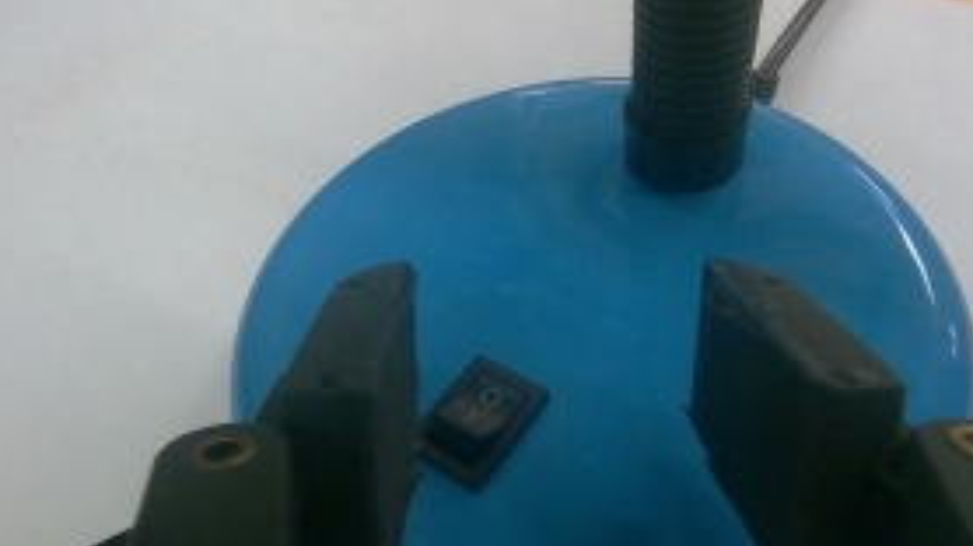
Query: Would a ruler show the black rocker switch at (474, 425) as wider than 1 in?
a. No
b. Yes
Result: a
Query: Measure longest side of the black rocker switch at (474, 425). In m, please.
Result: 0.020 m
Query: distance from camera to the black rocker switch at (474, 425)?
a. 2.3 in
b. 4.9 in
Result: b
